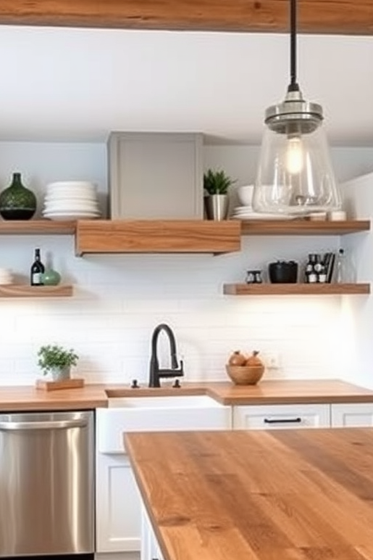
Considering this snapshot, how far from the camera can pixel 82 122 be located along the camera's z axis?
160 inches

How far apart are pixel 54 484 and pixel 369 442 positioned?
198cm

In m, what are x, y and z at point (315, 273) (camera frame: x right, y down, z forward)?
(0.77, -0.04, 4.56)

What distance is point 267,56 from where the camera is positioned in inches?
125

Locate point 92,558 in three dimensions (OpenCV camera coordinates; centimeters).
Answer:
(-50, 147, 394)

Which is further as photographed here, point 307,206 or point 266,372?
point 266,372

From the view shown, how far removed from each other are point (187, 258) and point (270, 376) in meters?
0.89

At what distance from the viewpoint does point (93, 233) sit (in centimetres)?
406

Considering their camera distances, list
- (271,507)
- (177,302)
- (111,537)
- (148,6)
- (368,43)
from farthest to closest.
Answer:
(177,302), (111,537), (368,43), (148,6), (271,507)

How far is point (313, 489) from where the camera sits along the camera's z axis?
5.90 ft

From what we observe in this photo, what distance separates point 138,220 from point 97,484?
142 centimetres

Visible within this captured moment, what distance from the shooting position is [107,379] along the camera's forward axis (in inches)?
178

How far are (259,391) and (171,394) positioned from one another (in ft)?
1.66

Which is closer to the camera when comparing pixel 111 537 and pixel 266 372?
pixel 111 537

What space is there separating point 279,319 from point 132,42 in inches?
88.2

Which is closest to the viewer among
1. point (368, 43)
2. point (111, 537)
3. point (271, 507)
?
point (271, 507)

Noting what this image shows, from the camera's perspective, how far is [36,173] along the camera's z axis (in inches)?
177

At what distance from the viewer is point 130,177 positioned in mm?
4254

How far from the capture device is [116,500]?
3.91 metres

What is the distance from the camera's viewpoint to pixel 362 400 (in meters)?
4.07

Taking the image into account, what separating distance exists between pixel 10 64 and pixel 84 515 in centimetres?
224

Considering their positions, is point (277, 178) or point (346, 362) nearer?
point (277, 178)

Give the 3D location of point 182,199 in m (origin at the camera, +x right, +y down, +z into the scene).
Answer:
(-0.03, -0.45, 4.28)
